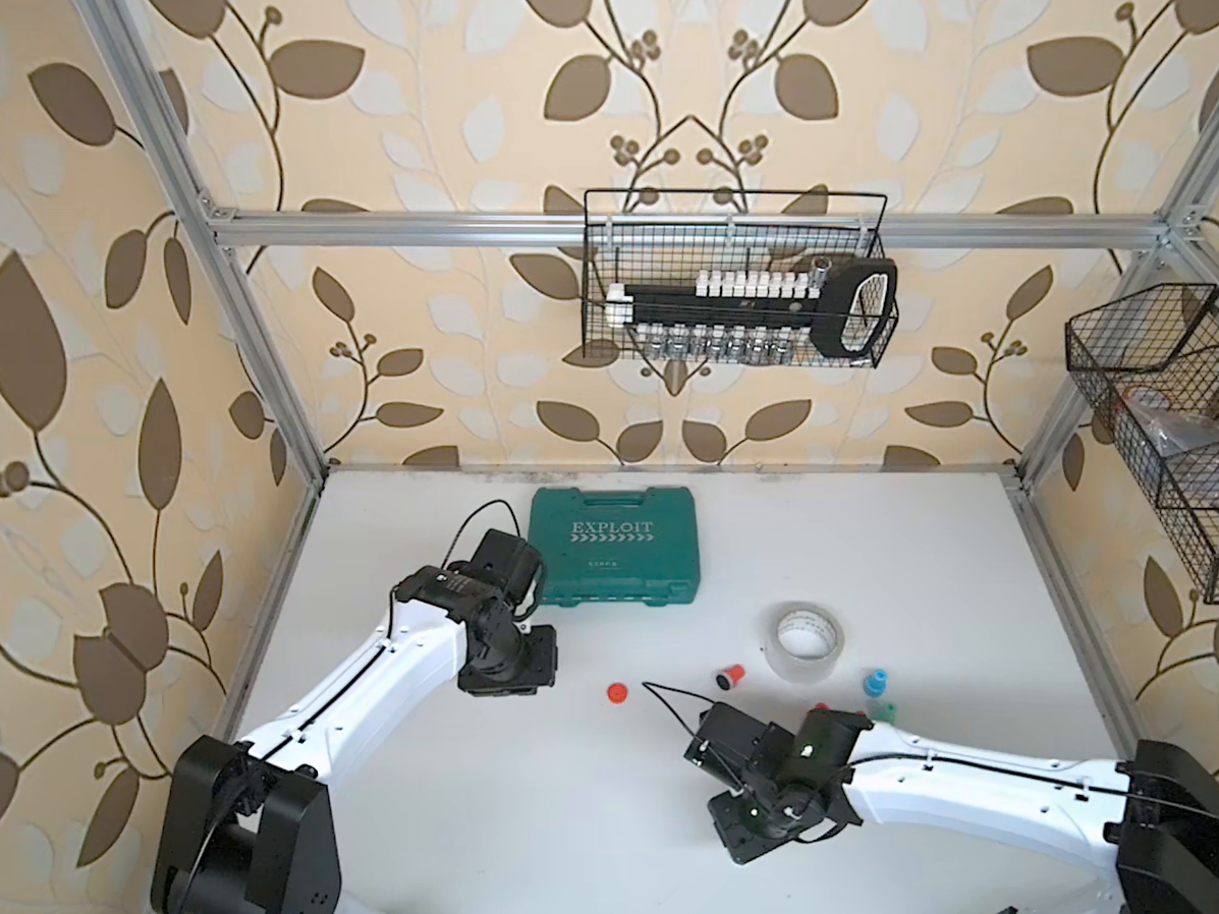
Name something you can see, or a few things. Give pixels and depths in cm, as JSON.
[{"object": "clear tape roll", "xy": [806, 642], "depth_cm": 101.6}]
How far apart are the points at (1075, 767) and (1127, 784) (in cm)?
3.0
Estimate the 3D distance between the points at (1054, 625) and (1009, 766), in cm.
64.1
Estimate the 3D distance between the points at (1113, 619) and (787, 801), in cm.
76.5
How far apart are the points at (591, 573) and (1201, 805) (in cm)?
72.2
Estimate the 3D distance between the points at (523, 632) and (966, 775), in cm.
44.2
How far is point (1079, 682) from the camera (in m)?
0.987
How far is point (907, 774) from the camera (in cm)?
53.7
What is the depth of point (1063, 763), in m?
0.491
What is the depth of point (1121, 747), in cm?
94.7
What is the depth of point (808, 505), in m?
1.174
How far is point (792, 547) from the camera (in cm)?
117.8
